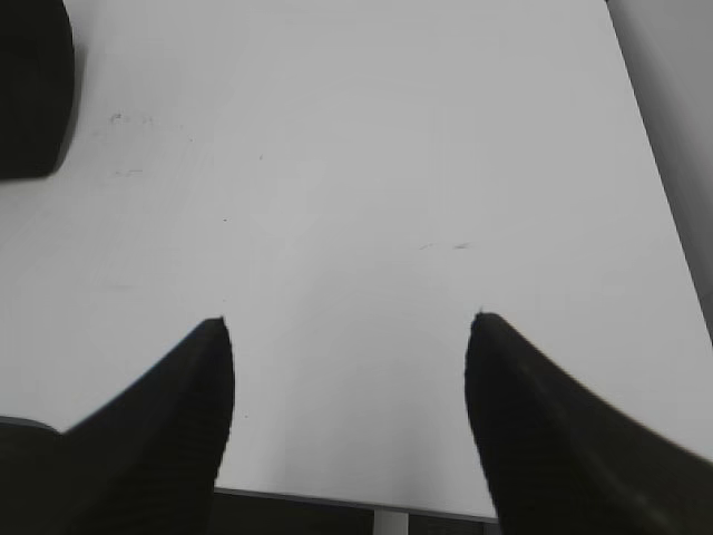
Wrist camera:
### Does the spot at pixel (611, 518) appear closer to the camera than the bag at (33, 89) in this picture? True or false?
True.

